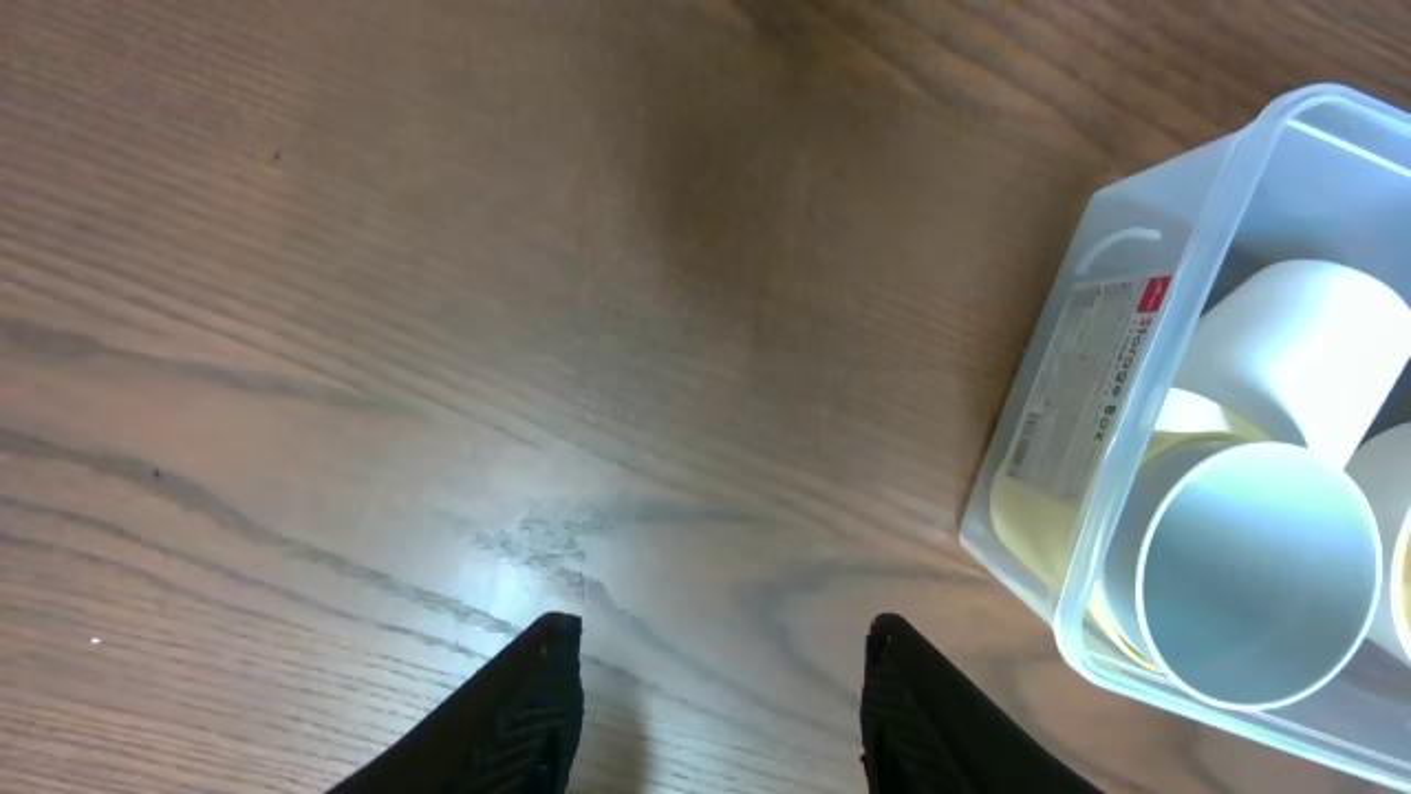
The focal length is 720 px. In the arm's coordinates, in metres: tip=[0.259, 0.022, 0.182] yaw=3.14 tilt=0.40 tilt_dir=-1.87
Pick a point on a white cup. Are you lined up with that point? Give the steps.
White cup: at (1242, 570)
Where the gripper would land: (647, 449)
Gap right in the image ≈ 0.177 m
Gap up in the image ≈ -0.026 m
Image right, in the arm's axes = (cos(yaw), sin(yaw)) = (cos(3.14), sin(3.14)) = (-1.000, 0.002)
Image up, in the arm's axes = (-sin(yaw), cos(yaw)) = (-0.002, -1.000)
Move = gap right × image right + gap up × image up = 0.177 × (-1.000, 0.002) + (-0.026) × (-0.002, -1.000) = (-0.177, 0.026) m
Target = tip + move = (0.259, 0.022) + (-0.177, 0.026) = (0.082, 0.048) m
Distance to move = √((-0.177)² + 0.026²) = 0.179 m
Lined up (within 0.02 m)? 0.179 ≥ 0.02, so no
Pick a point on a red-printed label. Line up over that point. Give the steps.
Red-printed label: at (1154, 296)
Where the gripper would land: (647, 449)
Gap right in the image ≈ 0.146 m
Gap up in the image ≈ 0.057 m
Image right, in the arm's axes = (cos(yaw), sin(yaw)) = (cos(3.14), sin(3.14)) = (-1.000, 0.002)
Image up, in the arm's axes = (-sin(yaw), cos(yaw)) = (-0.002, -1.000)
Move = gap right × image right + gap up × image up = 0.146 × (-1.000, 0.002) + 0.057 × (-0.002, -1.000) = (-0.146, -0.057) m
Target = tip + move = (0.259, 0.022) + (-0.146, -0.057) = (0.113, -0.035) m
Distance to move = √((-0.146)² + (-0.057)²) = 0.157 m
Lined up to begin with (within 0.02 m)? 0.157 ≥ 0.02, so no
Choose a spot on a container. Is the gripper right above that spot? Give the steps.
Container: at (1290, 190)
Where the gripper would land: (647, 449)
Gap right in the image ≈ 0.206 m
Gap up in the image ≈ 0.093 m
Image right, in the arm's axes = (cos(yaw), sin(yaw)) = (cos(3.14), sin(3.14)) = (-1.000, 0.002)
Image up, in the arm's axes = (-sin(yaw), cos(yaw)) = (-0.002, -1.000)
Move = gap right × image right + gap up × image up = 0.206 × (-1.000, 0.002) + 0.093 × (-0.002, -1.000) = (-0.206, -0.093) m
Target = tip + move = (0.259, 0.022) + (-0.206, -0.093) = (0.053, -0.071) m
Distance to move = √((-0.206)² + (-0.093)²) = 0.226 m
Lined up (within 0.02 m)? 0.226 ≥ 0.02, so no
